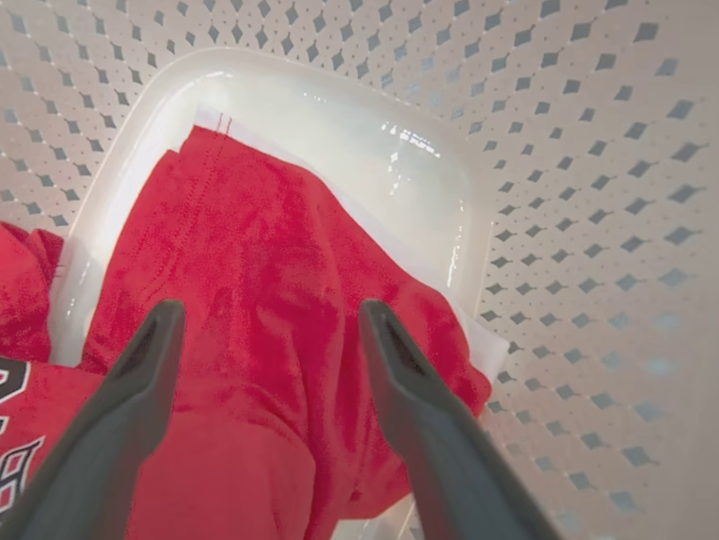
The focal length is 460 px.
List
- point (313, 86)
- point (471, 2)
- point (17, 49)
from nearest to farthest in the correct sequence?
point (17, 49) < point (471, 2) < point (313, 86)

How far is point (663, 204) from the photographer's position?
14.5 centimetres

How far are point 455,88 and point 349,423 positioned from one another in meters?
0.143

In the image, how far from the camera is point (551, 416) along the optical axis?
0.528 ft

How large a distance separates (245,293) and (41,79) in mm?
108

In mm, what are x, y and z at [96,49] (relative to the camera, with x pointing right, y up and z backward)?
(-101, 86, -165)

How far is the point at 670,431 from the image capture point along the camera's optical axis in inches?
4.83

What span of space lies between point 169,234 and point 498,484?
18.0 cm

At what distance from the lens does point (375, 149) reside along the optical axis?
0.225 m

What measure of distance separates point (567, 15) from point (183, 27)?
0.477ft

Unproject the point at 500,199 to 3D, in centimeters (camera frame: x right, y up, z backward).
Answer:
(6.0, 3.1, -21.4)

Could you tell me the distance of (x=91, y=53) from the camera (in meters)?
0.163

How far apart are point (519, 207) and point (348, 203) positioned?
0.072 meters

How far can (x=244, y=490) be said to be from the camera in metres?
0.141

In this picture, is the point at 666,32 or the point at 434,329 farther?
the point at 434,329

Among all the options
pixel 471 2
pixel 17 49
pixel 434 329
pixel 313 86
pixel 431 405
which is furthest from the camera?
pixel 313 86

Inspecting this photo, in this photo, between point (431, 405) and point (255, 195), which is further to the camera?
point (255, 195)

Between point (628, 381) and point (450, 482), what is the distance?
9.8cm

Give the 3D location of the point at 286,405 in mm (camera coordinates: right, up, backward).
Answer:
(-27, -50, -166)

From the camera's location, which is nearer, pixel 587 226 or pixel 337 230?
pixel 587 226

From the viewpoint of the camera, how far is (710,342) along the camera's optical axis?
0.122 meters

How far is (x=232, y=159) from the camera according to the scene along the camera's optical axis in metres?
0.208

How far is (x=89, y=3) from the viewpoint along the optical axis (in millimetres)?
151
